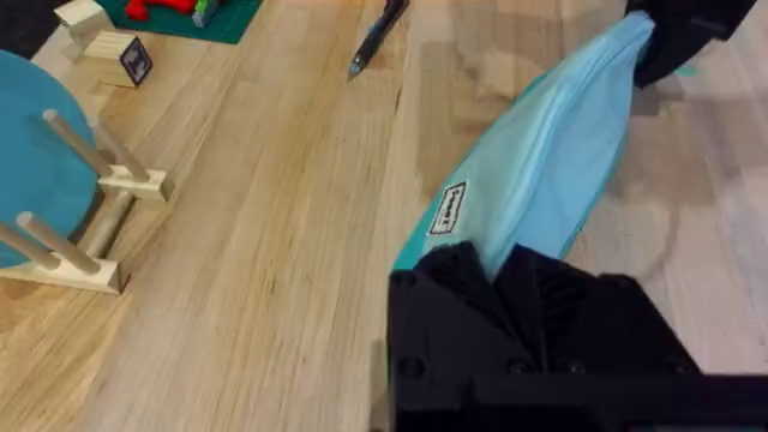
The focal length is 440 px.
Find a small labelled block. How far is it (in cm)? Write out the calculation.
Position in the image: (118, 60)
Endpoints: (114, 85), (121, 34)
Size in the image = sqrt((121 - 114)**2 + (85 - 34)**2) = 51 px
Physical size ~ 4.0 cm
Distance = focal length * physical size / size in the image = 440 * 4.0 / 51 = 34.5 cm
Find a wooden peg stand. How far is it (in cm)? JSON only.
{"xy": [63, 265], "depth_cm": 25.5}
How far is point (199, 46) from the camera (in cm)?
38.0
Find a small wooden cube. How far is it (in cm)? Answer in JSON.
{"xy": [84, 19], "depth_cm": 35.2}
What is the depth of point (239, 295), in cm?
26.3
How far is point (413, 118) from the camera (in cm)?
33.5
